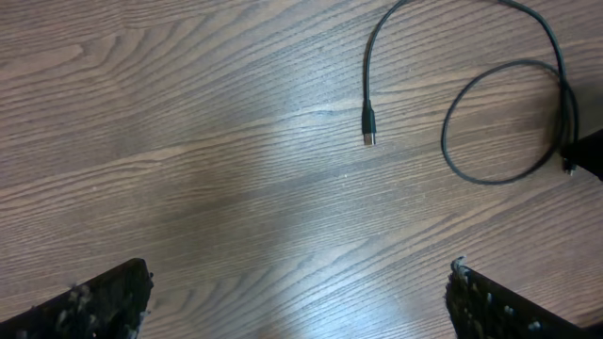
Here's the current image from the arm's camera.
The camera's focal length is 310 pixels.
From point column 434, row 292, how far is point column 508, row 74 (millimetres)?
276 millimetres
point column 73, row 140 vs point column 434, row 292, which is further away
point column 434, row 292
Which is closer to the camera if you compare point column 587, row 219 and point column 158, row 168?
point column 158, row 168
How far does point column 63, row 55 lie from the point of view of this shot (millimetres)?
311 millimetres
How far into the scene is point column 508, row 74, counting from the camera (millimetres)?
356 millimetres
What's the camera depth reading for point column 488, row 17 (millimetres)?
347 millimetres
Length of the straight line joining point column 488, row 17 and point column 63, row 55 (millimetres)?
463 millimetres
